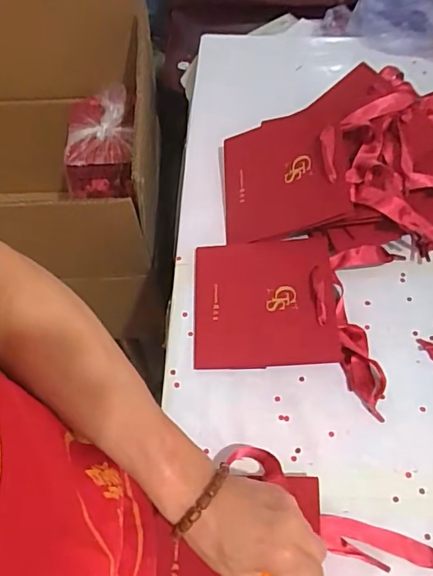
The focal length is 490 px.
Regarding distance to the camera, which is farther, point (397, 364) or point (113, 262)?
point (113, 262)

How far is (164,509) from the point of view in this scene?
319 mm

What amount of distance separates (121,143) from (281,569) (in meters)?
0.733

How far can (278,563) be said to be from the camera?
0.965 ft

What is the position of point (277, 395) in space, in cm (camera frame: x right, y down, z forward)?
(5.8, 10.3, 45.5)

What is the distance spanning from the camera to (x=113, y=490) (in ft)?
1.016

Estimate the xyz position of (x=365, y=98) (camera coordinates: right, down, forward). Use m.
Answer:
(0.158, -0.199, 0.538)

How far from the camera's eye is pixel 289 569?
11.56 inches

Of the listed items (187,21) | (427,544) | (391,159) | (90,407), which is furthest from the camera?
(187,21)

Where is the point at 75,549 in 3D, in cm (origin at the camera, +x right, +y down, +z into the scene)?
(-6.9, 12.7, 22.8)

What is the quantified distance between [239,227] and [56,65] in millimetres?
561

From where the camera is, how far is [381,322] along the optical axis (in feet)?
1.610

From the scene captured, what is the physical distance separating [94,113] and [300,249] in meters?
0.569

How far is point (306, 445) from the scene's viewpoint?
43.1 centimetres

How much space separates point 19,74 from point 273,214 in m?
0.635

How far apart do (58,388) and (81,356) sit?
0.080 ft

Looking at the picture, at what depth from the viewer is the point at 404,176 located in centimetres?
49.7

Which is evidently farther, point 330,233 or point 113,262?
point 113,262

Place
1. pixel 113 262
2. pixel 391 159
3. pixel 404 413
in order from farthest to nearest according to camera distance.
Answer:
pixel 113 262 > pixel 391 159 > pixel 404 413

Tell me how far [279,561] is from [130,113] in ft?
2.567

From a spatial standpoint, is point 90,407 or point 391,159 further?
point 391,159

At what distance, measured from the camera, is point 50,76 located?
0.917m

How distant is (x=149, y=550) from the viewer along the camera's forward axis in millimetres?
362
